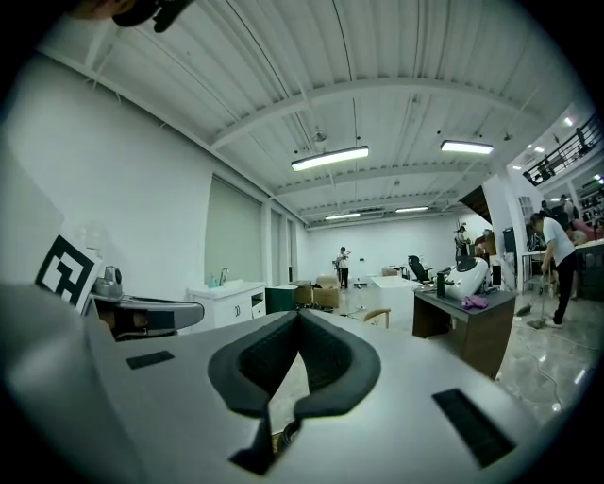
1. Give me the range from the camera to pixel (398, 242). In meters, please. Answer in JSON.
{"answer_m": 4.27}
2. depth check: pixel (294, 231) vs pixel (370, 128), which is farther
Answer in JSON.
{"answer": "pixel (294, 231)"}
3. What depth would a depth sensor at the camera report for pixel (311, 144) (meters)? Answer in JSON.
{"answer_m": 2.03}
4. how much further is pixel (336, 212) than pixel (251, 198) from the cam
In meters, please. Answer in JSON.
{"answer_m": 1.33}
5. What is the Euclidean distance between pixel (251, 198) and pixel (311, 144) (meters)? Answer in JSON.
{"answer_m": 1.75}
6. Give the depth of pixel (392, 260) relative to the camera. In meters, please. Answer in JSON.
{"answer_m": 4.29}
